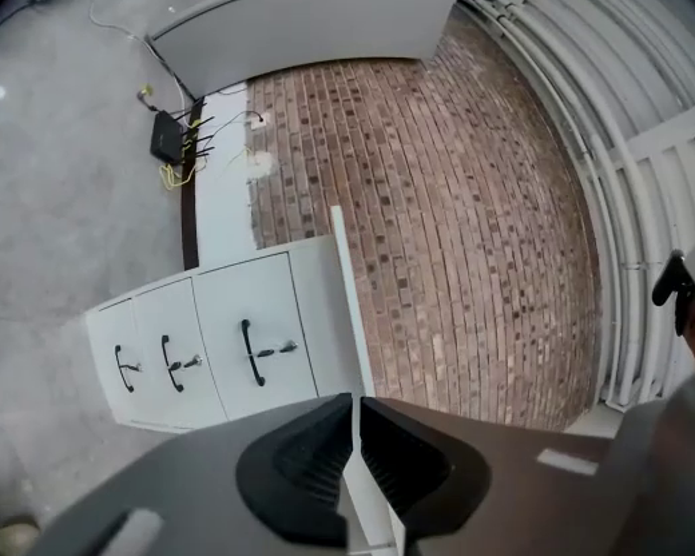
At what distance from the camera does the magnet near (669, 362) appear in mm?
No magnet in view

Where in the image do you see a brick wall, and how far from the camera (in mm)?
(464, 227), 895 mm

